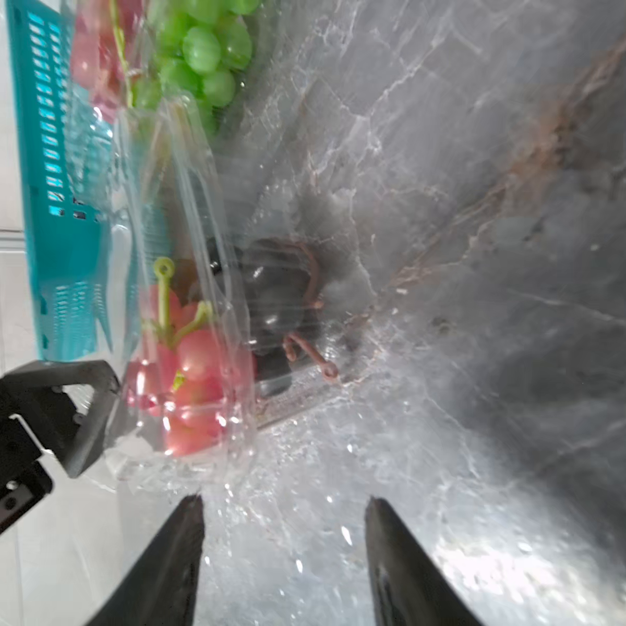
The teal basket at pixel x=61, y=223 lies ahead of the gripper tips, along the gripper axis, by 17 cm.
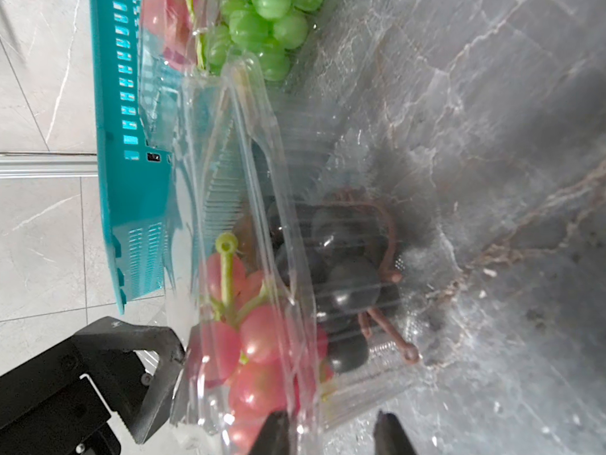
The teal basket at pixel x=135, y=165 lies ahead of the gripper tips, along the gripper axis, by 18 cm.
